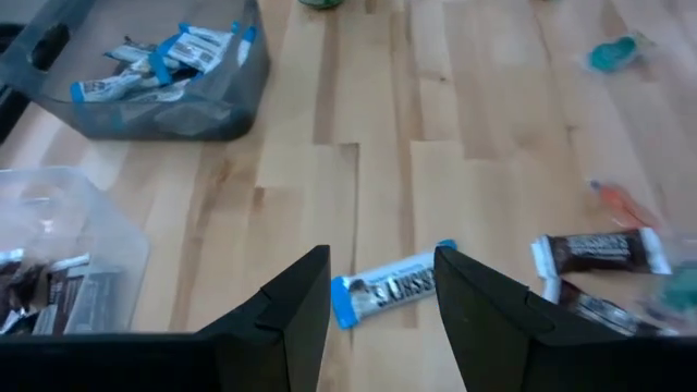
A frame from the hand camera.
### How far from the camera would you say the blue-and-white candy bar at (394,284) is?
approx. 23.8 cm

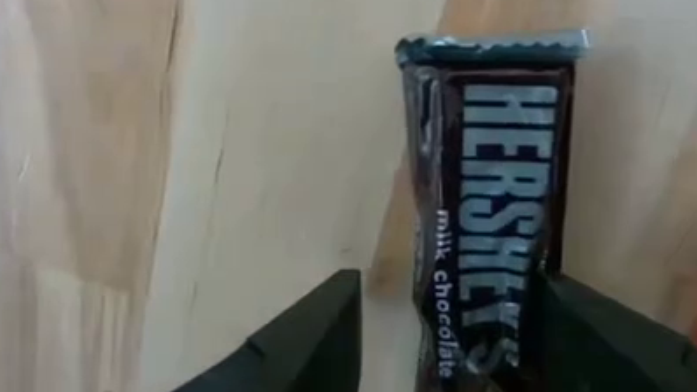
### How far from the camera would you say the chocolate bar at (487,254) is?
approx. 9.3 cm

